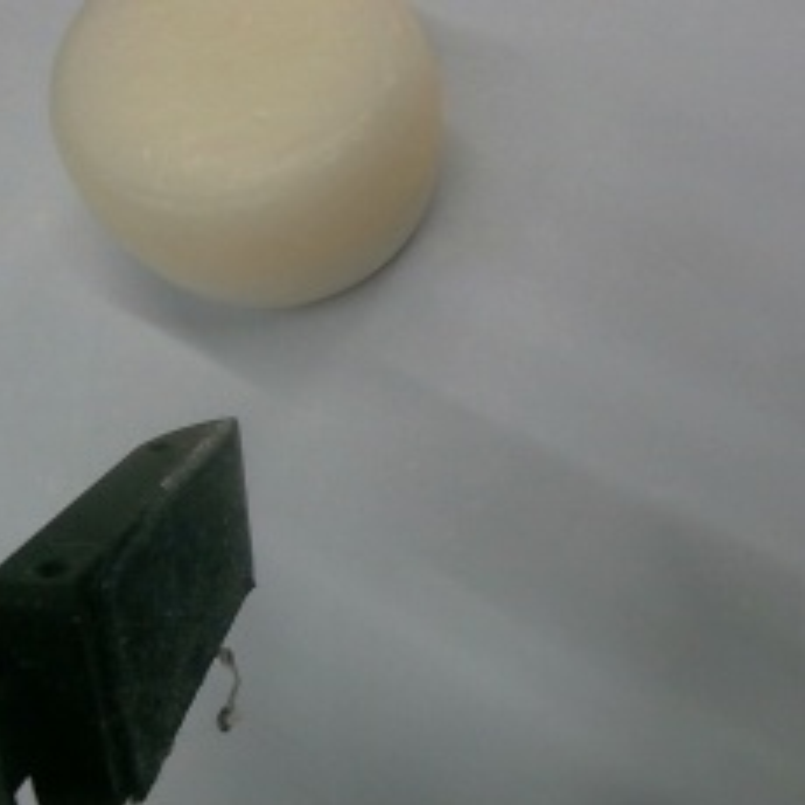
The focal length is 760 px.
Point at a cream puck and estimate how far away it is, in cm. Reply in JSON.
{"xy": [246, 145], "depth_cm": 11.6}
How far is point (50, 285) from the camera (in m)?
0.15
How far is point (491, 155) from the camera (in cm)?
15.4
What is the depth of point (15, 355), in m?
0.15
